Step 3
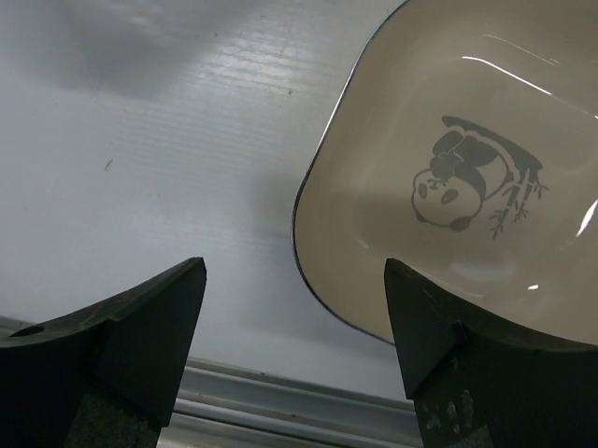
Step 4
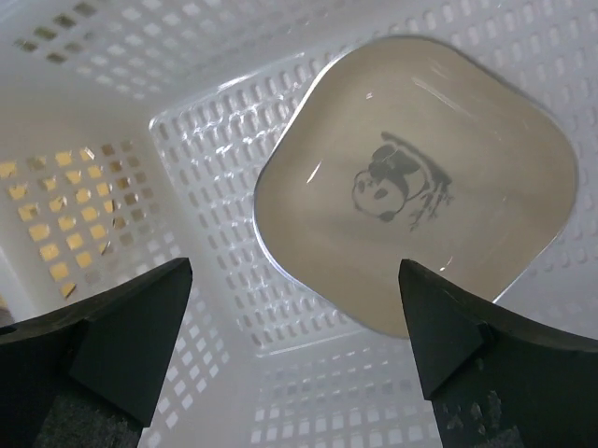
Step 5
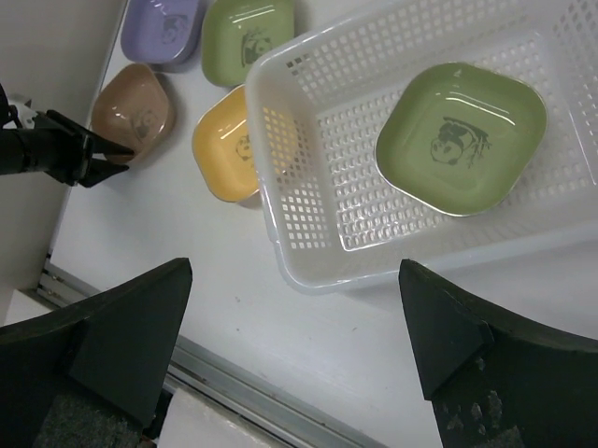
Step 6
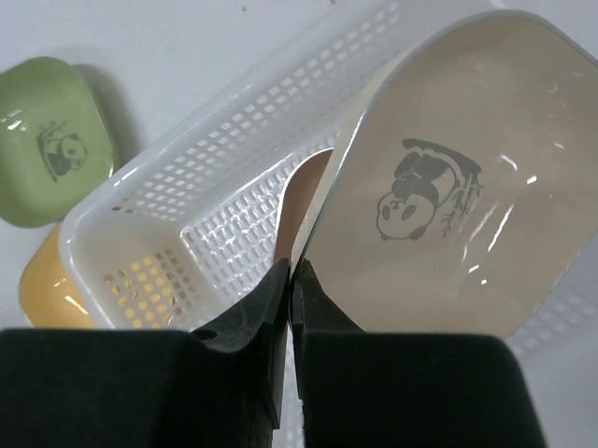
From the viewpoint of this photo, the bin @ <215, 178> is 32.3 cm away.
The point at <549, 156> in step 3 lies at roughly 16.0 cm from the camera.
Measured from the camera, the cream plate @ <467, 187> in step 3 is 16.8 cm away.
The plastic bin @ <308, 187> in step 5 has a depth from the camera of 43.5 cm.
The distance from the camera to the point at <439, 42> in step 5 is 39.8 cm.
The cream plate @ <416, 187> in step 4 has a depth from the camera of 22.3 cm.
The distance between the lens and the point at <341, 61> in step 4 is 21.1 cm.
